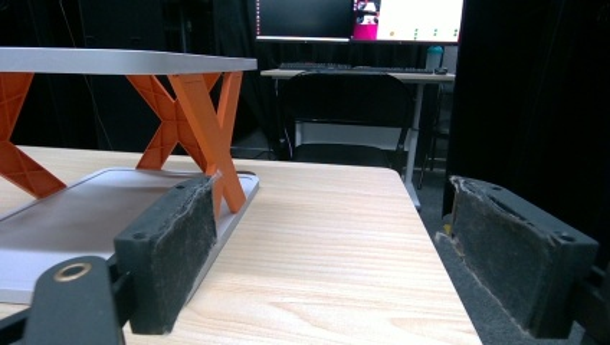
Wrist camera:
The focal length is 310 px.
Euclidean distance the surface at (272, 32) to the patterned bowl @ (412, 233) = can't see any patterned bowl
